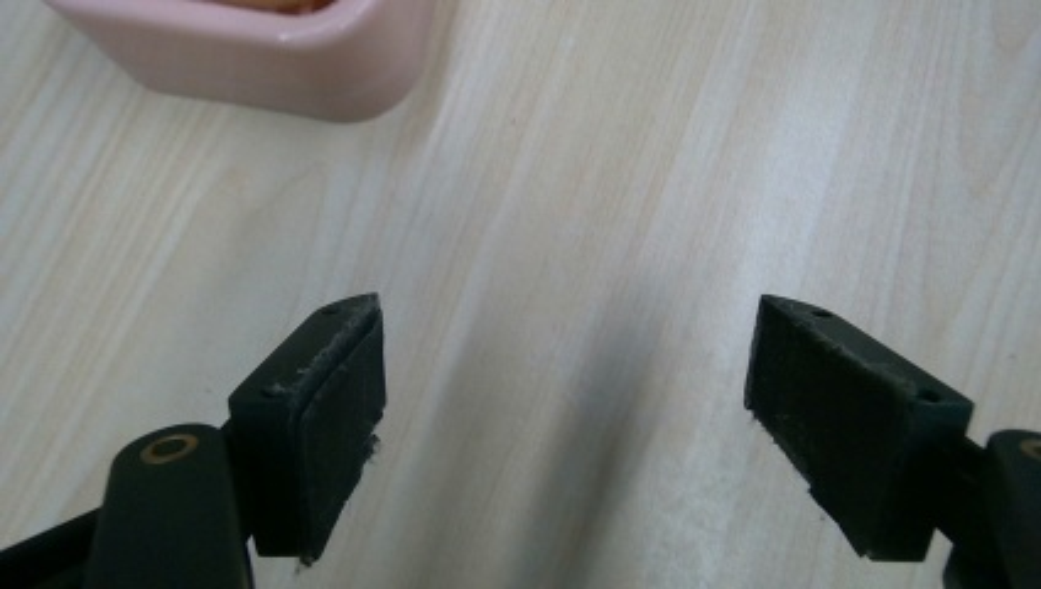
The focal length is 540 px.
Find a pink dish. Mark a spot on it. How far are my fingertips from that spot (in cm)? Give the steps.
Where the fingertips would meet: pixel (566, 330), depth: about 11.4 cm
Pink dish: pixel (263, 57), depth: about 11.8 cm
Forward = object depth - fingertip depth = 11.8 - 11.4 = 0.4 cm
Right of the fingertips: about -6.7 cm
Down from the fingertips: about -6.1 cm
Straight-line distance = sqrt(forward^2 + right^2 + down^2) = sqrt(0.4^2 + (-6.7)^2 + (-6.1)^2) = 9.1 cm
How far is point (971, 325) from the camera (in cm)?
13.9
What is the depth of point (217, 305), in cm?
13.7
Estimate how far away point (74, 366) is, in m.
0.135
